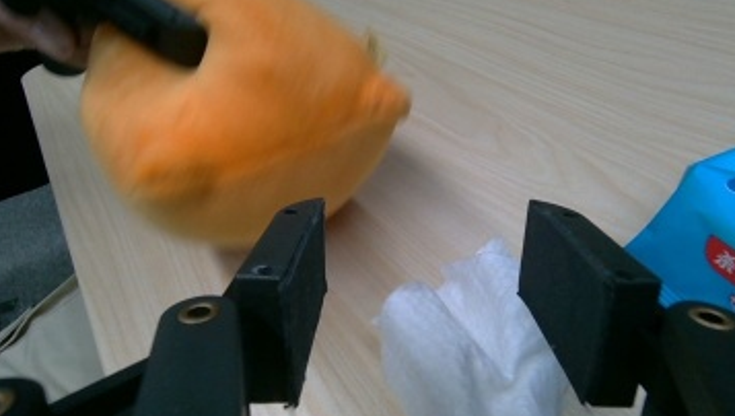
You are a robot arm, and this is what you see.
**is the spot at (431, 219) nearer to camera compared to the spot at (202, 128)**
no

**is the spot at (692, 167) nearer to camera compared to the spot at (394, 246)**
yes

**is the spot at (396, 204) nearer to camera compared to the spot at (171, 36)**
no

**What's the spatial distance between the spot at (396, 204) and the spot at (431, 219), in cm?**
Around 2.3 cm, point to point.

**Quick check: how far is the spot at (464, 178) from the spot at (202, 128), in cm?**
Estimated: 14.7 cm.

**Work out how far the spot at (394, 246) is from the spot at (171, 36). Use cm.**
Estimated: 13.5 cm.

